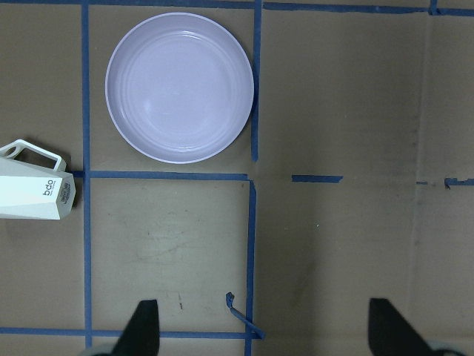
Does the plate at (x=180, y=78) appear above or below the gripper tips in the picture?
Above
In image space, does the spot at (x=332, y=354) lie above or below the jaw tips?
Below
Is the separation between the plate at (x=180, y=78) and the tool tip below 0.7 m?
Yes
